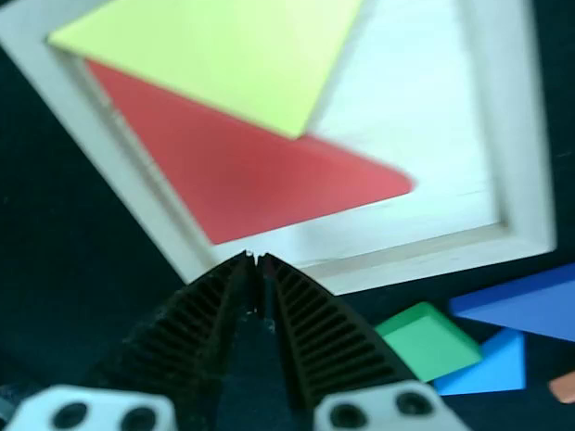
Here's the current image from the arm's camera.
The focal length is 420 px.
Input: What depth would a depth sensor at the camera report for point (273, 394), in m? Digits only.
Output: 0.214
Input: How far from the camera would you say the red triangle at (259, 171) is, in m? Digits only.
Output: 0.130
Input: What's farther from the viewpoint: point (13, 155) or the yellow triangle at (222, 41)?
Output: point (13, 155)
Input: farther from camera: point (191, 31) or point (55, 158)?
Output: point (55, 158)
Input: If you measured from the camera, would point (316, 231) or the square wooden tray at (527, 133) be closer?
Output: square wooden tray at (527, 133)
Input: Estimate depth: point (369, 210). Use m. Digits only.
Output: 0.136
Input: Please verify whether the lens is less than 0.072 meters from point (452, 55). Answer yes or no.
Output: no
